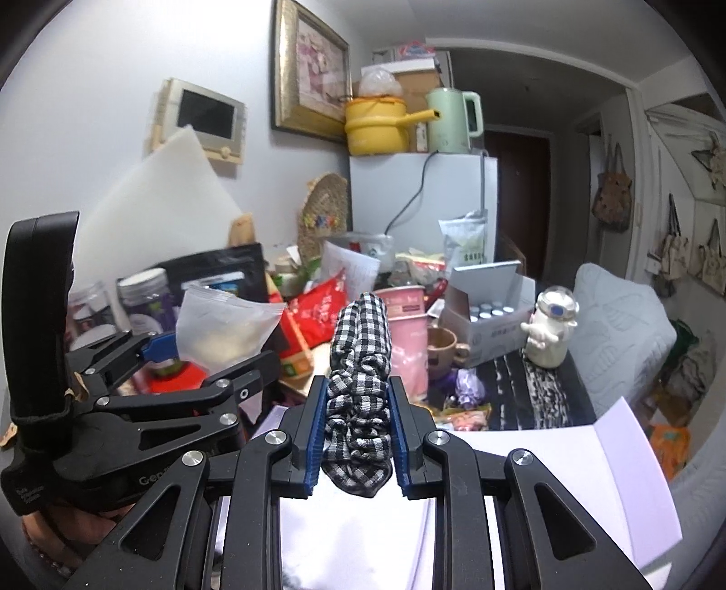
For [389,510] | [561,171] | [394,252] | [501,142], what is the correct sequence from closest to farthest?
[389,510] < [394,252] < [561,171] < [501,142]

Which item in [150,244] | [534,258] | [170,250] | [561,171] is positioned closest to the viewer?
[150,244]

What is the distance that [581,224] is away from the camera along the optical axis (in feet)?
7.124

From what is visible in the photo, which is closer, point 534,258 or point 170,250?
point 170,250

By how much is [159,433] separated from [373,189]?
955 millimetres

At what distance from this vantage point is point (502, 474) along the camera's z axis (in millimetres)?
61

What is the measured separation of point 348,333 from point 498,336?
484mm

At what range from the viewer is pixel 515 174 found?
2.866 m

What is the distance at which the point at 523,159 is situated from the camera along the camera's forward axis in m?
2.725

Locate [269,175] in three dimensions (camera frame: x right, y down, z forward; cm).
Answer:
(-23.0, -35.0, 64.7)

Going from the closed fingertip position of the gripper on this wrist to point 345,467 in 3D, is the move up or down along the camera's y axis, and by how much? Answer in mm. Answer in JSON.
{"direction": "down", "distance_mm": 22}

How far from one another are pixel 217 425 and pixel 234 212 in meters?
0.541

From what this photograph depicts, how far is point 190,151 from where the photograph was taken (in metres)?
0.384

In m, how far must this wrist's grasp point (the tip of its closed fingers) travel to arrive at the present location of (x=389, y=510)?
0.197

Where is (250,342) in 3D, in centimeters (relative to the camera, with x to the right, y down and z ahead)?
(-6.4, 2.0, 16.0)

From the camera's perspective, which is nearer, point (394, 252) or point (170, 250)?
point (170, 250)

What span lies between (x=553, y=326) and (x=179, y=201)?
72.6cm

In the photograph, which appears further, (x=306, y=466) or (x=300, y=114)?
(x=300, y=114)

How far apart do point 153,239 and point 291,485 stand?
464 mm

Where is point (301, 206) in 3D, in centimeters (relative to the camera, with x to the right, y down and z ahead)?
(-17.2, -31.5, 80.4)

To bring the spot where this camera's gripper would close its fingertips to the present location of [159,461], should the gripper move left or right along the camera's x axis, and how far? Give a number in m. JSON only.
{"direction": "left", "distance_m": 0.070}

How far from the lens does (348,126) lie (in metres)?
0.818

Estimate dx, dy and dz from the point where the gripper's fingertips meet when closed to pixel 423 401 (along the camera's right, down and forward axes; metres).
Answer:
(0.102, 0.107, 0.285)

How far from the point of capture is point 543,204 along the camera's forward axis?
2.834 meters

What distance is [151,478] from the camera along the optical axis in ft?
0.214

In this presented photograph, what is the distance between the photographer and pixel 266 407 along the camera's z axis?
398mm

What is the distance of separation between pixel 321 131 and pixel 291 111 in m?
0.190
